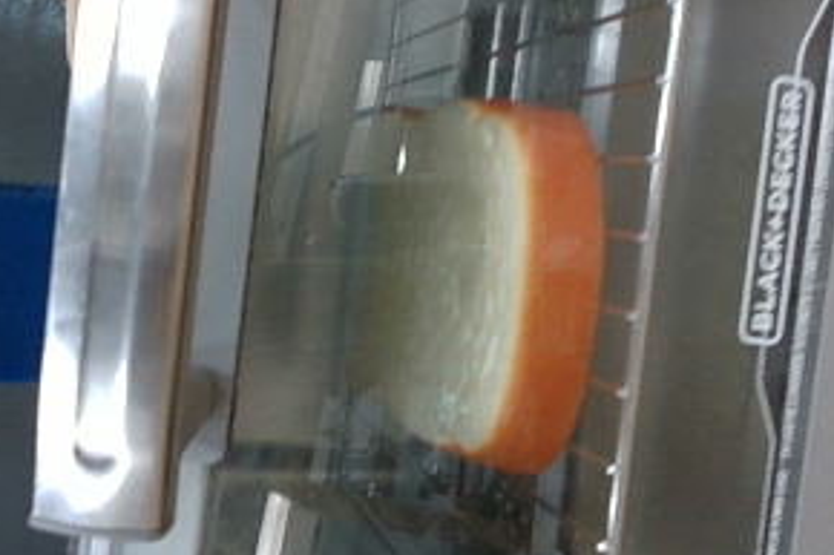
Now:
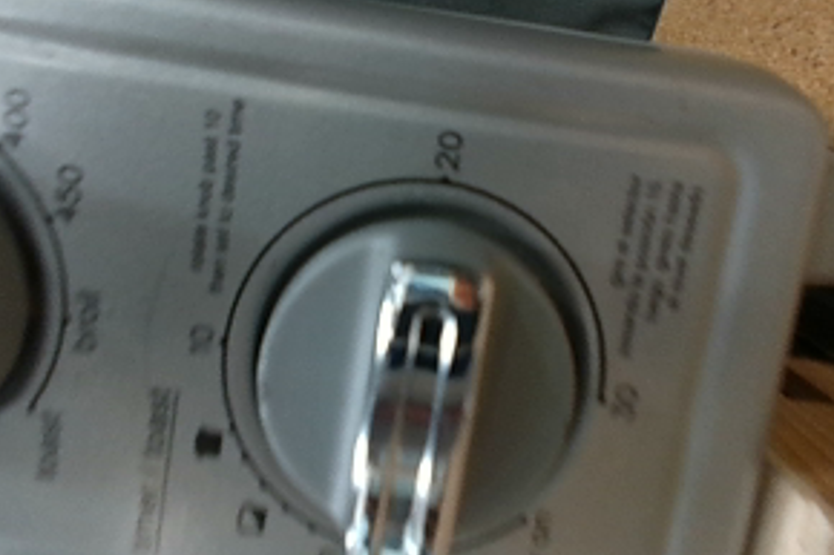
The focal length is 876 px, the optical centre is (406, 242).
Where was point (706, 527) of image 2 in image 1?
out of view
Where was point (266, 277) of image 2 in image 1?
out of view
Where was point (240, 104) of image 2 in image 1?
out of view
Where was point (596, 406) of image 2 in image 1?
out of view
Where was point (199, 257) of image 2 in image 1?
out of view
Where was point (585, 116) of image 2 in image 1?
out of view
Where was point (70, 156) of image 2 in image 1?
out of view
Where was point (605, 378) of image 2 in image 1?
out of view
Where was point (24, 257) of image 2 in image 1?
out of view
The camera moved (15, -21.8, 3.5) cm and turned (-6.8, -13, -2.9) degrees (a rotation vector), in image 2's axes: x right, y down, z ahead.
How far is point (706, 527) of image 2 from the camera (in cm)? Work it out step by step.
Same point in image 1: out of view, so can't triangulate
Depth by eye: about 10.4 cm
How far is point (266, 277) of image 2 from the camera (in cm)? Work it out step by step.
Same point in image 1: out of view, so can't triangulate
Depth by eye: about 9.8 cm
